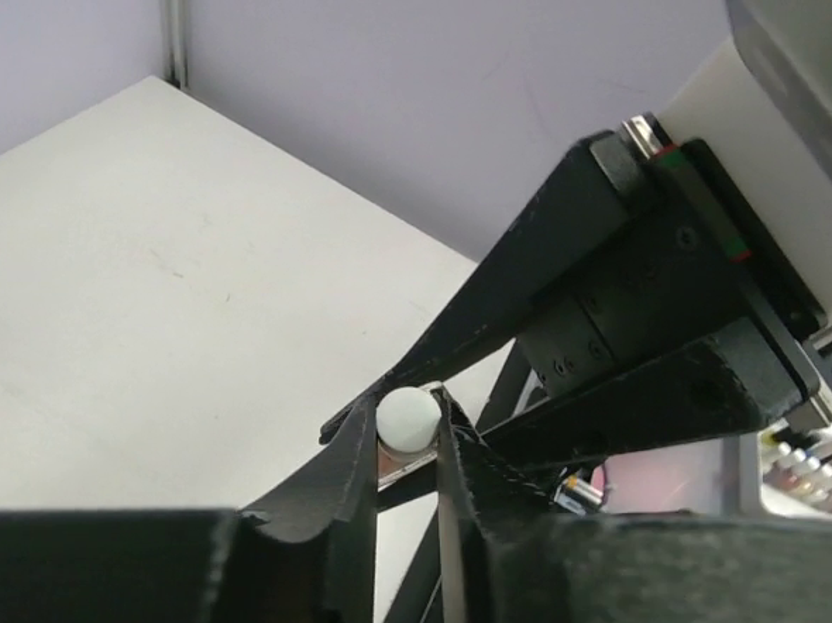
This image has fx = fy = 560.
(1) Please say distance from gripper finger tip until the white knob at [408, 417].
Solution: 13 mm.
